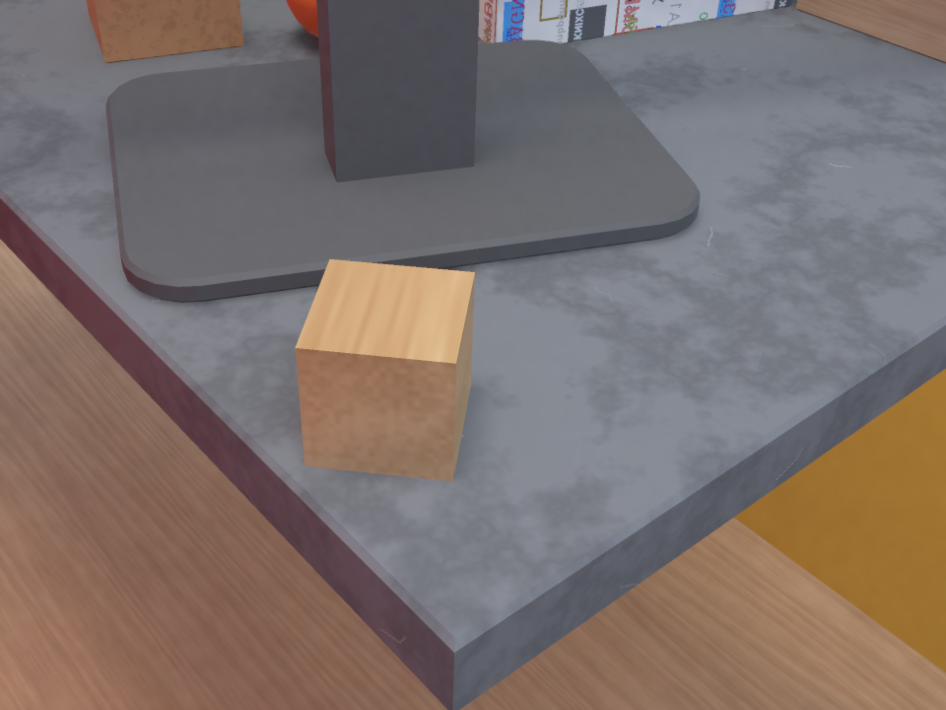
- the block seen at column 386, row 369/the monitor seen at column 382, row 158 farther from lens: The monitor.
- Distance (the monitor seen at column 382, row 158, the block seen at column 386, row 369): 0.157 m.
- depth to the surface at column 199, row 88: 0.510 m.
- the surface at column 447, row 639 camera range: 0.294 m.
- closer to viewer the surface at column 510, row 110 vs the surface at column 389, row 257: The surface at column 389, row 257.
- the surface at column 722, row 62 depth from viewpoint: 0.571 m.
